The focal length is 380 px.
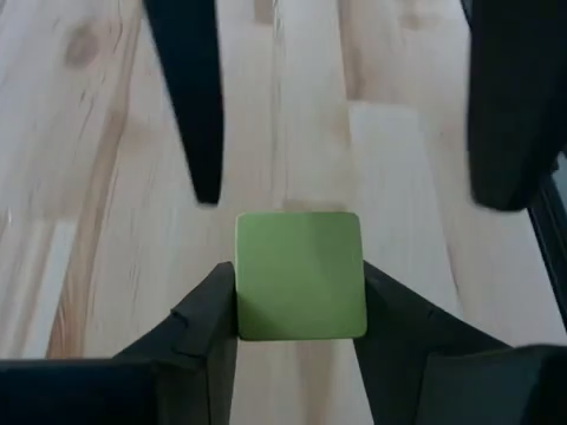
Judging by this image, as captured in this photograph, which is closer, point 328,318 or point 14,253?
point 328,318

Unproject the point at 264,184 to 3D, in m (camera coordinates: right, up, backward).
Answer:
(-0.010, 0.014, -0.193)

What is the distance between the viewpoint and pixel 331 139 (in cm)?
21.3

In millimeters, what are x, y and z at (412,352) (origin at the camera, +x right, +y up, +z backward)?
(22, -24, -67)

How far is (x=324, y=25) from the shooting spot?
0.255 metres

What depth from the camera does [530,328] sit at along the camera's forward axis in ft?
0.599

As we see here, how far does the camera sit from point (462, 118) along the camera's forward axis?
236 mm

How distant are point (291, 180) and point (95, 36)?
0.147m

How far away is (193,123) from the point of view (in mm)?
59

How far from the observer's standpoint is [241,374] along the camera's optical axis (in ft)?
0.499

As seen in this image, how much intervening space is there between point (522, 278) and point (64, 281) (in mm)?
214

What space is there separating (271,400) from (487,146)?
0.120 m

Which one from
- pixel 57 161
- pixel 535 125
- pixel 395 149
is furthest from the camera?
pixel 395 149

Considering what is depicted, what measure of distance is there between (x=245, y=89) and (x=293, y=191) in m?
0.071

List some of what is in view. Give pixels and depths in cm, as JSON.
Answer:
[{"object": "yellow-green block", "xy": [299, 274], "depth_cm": 8.7}]

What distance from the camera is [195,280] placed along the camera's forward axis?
166mm

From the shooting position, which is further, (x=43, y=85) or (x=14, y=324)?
(x=43, y=85)

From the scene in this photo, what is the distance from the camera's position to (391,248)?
0.189 metres
